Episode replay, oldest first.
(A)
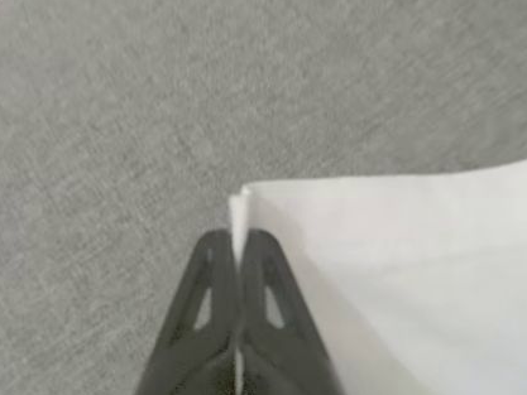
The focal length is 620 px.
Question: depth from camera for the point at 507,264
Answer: 116 mm.

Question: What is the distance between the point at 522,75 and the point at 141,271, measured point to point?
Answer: 88 mm.

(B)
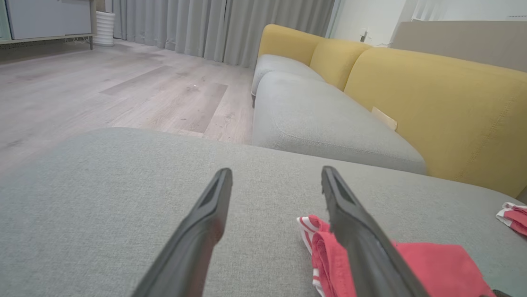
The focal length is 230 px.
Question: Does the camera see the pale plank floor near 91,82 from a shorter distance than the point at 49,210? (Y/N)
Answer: N.

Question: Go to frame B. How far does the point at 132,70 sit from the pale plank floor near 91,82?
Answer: 556 mm.

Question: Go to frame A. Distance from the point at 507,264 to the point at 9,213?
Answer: 106 mm.

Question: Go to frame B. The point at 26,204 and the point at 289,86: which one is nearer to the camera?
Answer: The point at 26,204.

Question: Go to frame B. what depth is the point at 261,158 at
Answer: 432 mm.

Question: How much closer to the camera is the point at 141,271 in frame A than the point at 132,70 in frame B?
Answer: 2025 mm.

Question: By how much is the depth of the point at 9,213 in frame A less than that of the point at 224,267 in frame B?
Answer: 83 mm.

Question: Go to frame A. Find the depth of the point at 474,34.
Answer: 131 mm.

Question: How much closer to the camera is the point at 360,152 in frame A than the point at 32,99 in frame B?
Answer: 1124 mm.

